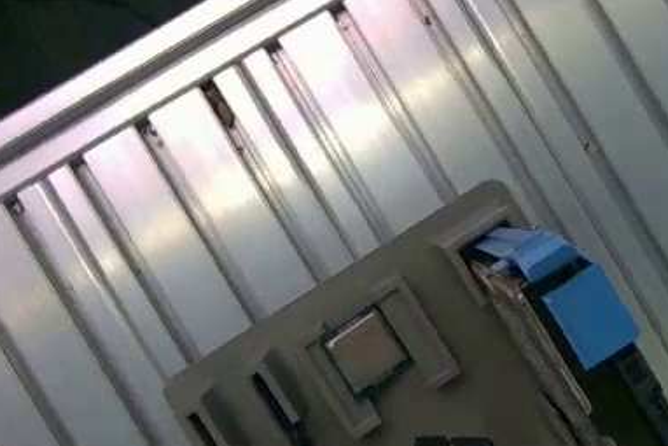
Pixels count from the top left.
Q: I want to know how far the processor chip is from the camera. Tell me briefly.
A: Close to 34.9 cm.
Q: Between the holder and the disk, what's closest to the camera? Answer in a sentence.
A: I'd say the disk.
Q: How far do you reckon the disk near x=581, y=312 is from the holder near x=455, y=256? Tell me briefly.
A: Around 11.7 cm, point to point.
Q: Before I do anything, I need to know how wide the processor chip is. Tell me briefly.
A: About 3.2 cm across.
